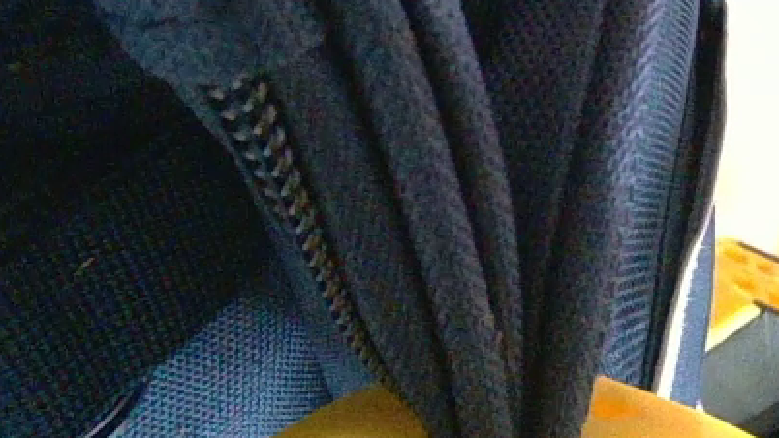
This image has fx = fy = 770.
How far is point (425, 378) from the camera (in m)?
0.07
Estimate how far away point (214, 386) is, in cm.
10.6
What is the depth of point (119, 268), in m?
0.09
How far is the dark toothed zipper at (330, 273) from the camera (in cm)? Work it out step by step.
Physical size: about 3.3 cm
Opposite edges: (234, 81), (384, 381)
Size in the image = sqrt((384 - 234)^2 + (381 - 81)^2) = 335 px
Distance = focal length * physical size / size in the image = 770 * 3.3 / 335 = 7.6 cm
